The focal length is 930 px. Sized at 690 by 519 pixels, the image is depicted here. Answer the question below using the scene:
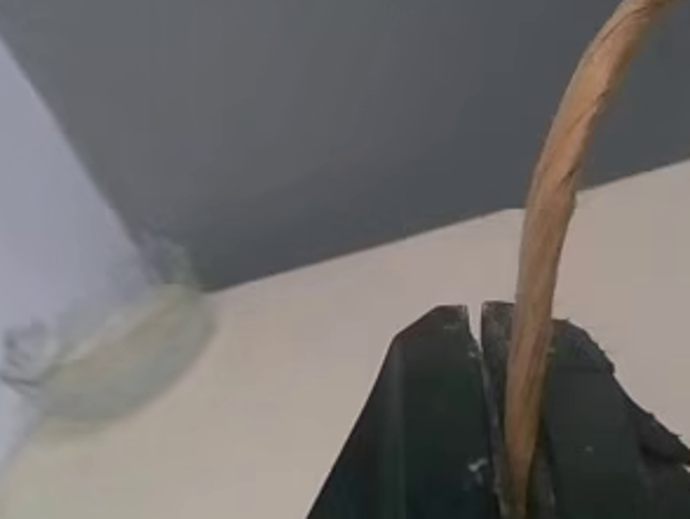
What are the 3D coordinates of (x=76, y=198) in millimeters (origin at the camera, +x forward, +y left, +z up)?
(844, 239, 55)

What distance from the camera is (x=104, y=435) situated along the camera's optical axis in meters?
0.674

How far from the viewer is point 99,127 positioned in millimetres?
833

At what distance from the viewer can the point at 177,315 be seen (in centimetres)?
70.3

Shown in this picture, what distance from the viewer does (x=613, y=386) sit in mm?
74

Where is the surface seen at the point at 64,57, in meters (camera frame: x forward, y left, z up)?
(0.803, 0.238, 0.173)

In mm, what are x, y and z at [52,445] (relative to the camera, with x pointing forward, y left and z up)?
(698, 214, -137)

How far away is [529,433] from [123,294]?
0.737 m

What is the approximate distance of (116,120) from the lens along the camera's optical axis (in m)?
0.826

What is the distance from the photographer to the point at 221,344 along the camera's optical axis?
70.6 cm

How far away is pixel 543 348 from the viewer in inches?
2.90

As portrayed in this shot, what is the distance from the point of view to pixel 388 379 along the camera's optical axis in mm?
77

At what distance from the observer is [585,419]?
71 millimetres
